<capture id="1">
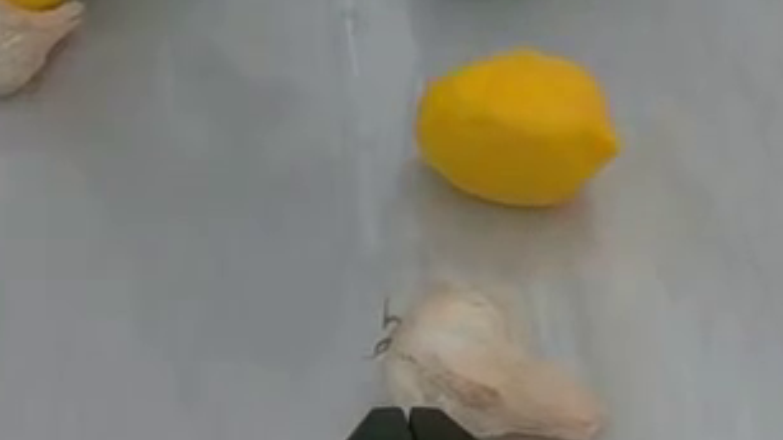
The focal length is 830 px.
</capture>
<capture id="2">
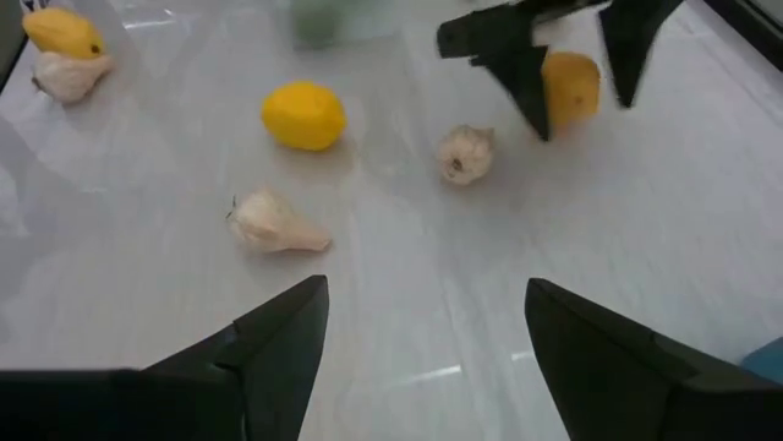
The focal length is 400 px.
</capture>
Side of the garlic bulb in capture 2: left.
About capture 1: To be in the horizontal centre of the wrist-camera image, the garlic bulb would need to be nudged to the right.
